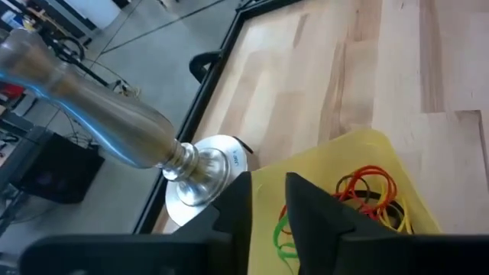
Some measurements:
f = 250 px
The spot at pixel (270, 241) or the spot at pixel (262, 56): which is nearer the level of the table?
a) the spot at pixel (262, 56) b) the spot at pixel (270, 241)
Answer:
a) the spot at pixel (262, 56)
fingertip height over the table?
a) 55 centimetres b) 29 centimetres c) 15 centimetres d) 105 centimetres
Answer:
c) 15 centimetres
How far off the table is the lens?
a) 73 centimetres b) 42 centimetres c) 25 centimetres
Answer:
c) 25 centimetres
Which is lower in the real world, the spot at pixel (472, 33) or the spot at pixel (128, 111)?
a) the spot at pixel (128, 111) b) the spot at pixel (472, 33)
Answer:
b) the spot at pixel (472, 33)
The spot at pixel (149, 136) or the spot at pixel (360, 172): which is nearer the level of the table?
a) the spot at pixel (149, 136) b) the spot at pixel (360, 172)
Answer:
b) the spot at pixel (360, 172)
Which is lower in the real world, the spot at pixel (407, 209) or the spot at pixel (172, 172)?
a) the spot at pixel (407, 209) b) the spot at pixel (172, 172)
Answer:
a) the spot at pixel (407, 209)
